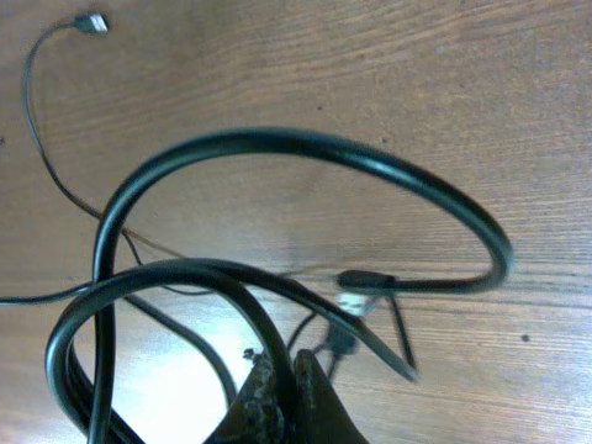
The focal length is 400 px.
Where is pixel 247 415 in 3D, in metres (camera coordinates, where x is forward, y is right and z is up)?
(0.062, -0.008, -0.030)

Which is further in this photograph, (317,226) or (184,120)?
(184,120)

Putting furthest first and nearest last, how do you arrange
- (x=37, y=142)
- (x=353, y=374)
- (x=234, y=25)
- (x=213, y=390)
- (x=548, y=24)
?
(x=37, y=142), (x=213, y=390), (x=353, y=374), (x=234, y=25), (x=548, y=24)

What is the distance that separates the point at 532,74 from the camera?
0.226 m

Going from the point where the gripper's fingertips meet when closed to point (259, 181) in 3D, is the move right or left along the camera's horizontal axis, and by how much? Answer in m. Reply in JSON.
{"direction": "left", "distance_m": 0.028}

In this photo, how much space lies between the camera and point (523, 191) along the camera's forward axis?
0.788ft

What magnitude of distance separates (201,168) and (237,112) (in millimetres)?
59

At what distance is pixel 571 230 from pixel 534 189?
0.031m

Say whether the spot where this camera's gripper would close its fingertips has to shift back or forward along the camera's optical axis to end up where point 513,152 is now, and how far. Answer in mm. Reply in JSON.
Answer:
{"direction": "forward", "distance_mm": 143}

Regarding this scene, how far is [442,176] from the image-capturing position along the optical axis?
25.8cm

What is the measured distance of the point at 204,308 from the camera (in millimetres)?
373

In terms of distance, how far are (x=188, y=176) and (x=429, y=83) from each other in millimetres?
208

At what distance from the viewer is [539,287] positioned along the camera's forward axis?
0.248 m

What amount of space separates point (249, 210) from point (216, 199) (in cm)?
3.3

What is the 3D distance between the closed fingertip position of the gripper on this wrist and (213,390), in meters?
0.334

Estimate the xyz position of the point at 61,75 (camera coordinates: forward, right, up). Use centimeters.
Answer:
(38.8, -23.1, 14.4)

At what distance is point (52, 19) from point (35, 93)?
3.10 inches

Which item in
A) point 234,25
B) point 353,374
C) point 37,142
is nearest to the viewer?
point 234,25

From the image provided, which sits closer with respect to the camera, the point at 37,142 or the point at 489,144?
the point at 489,144

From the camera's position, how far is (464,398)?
0.934 feet

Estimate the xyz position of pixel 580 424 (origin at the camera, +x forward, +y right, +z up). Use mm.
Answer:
(255, 181, -130)

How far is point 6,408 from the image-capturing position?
593 mm

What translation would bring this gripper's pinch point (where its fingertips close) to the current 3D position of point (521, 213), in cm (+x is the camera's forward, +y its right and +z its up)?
(14.9, 13.8, 4.0)

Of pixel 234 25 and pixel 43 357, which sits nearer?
pixel 234 25

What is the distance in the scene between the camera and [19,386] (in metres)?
0.561

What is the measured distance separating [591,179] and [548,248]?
1.79 inches

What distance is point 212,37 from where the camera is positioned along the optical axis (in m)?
0.308
